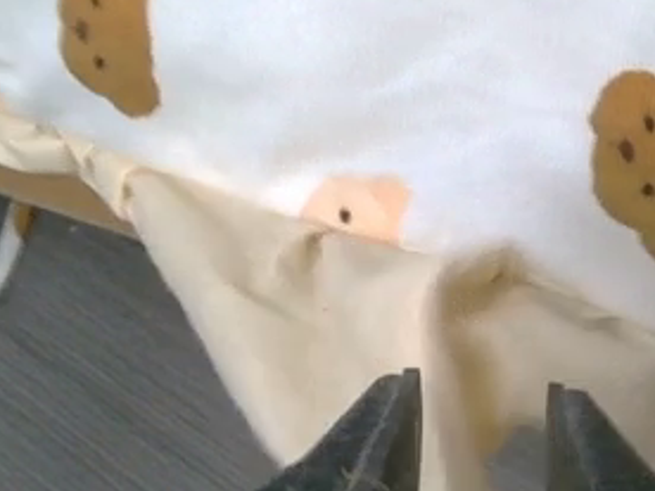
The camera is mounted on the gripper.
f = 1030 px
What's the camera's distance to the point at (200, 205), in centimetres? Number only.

26.2

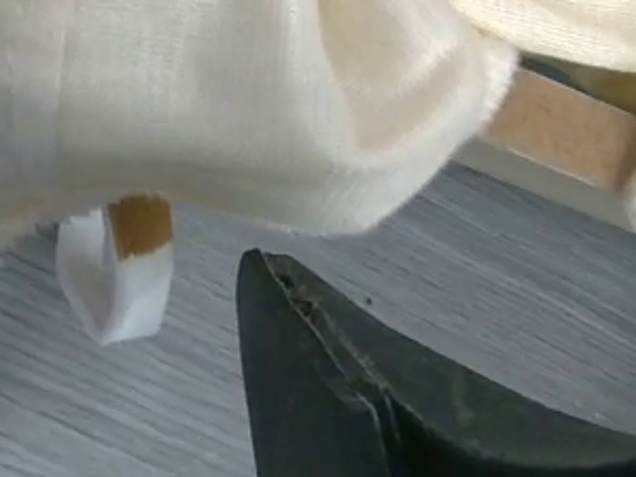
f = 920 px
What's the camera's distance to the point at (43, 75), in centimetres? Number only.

10.0

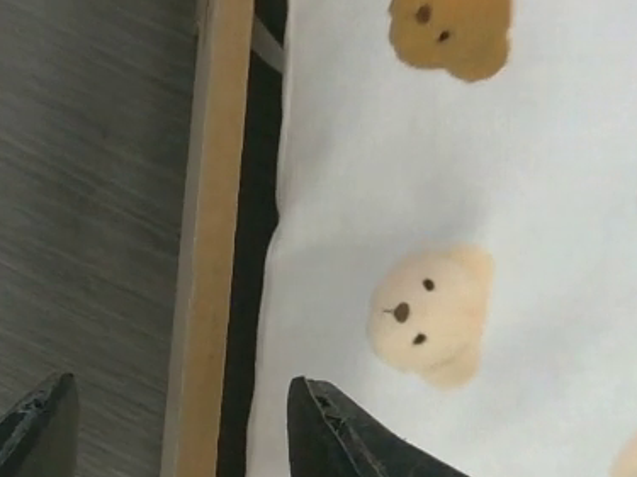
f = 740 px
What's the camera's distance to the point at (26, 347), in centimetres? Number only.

34.4

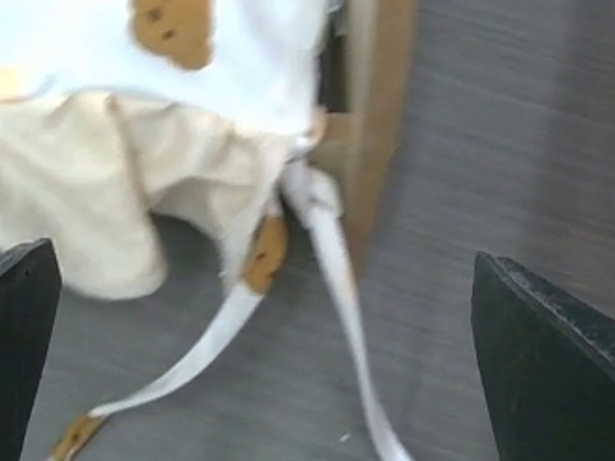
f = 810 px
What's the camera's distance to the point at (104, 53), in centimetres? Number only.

28.9

